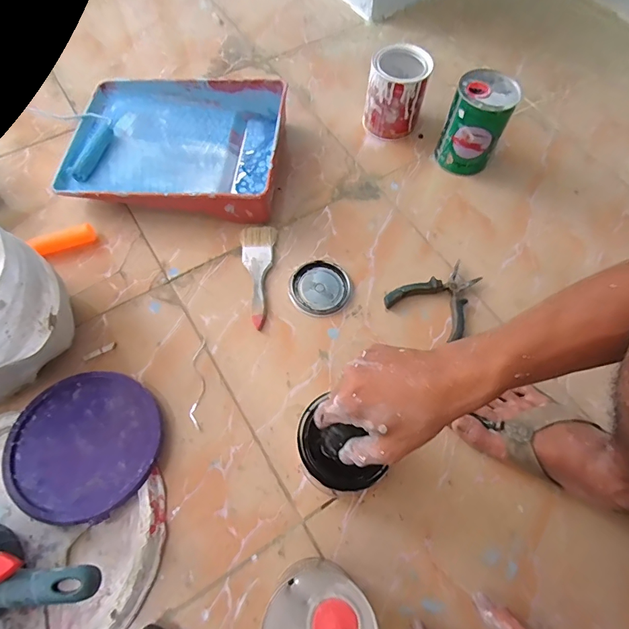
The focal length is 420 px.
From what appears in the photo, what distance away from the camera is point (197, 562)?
49.9cm

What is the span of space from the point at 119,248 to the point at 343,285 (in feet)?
1.225

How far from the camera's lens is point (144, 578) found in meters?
0.476

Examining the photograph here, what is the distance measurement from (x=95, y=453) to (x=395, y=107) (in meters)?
0.720

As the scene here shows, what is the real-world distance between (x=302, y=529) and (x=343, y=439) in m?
0.198

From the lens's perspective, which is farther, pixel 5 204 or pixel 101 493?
pixel 5 204

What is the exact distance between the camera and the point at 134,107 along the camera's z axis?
780mm

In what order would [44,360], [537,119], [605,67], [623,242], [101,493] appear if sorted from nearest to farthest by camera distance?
[101,493] < [44,360] < [623,242] < [537,119] < [605,67]

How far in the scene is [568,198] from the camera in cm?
73.5

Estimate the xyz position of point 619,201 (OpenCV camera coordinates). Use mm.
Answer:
(544, -201, 746)

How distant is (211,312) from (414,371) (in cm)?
38.8

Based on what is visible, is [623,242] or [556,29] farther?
[556,29]

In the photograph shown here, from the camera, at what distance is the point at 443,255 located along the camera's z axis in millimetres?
695

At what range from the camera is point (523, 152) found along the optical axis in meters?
0.791

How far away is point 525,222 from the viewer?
715mm

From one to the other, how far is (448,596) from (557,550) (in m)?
0.146

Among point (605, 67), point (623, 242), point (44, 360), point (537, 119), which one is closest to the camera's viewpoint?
point (44, 360)

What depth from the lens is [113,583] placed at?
18.81 inches

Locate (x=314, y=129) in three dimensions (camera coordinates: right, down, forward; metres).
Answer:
(-0.001, -0.364, 0.821)

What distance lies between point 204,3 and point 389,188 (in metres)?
0.708

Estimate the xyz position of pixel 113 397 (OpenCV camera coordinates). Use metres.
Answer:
(-0.266, 0.110, 0.553)

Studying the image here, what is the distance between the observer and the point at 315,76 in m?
0.885

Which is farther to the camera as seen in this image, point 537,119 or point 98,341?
point 537,119
